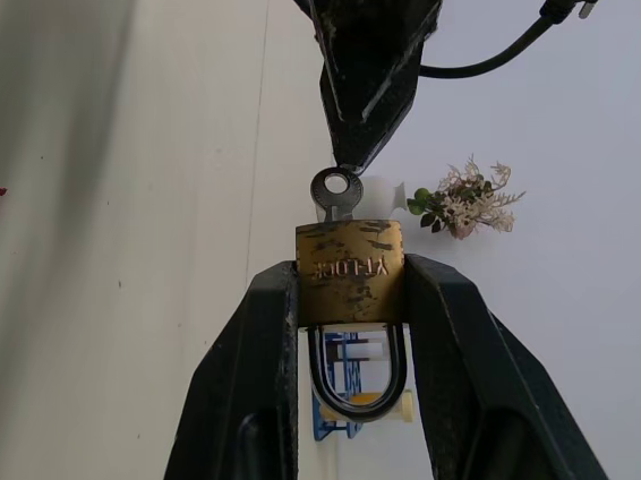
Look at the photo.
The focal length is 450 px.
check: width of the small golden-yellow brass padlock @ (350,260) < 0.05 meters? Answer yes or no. Yes
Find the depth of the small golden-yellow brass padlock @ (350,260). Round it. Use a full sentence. Measured from the camera, the small golden-yellow brass padlock @ (350,260) is 0.10 meters away.
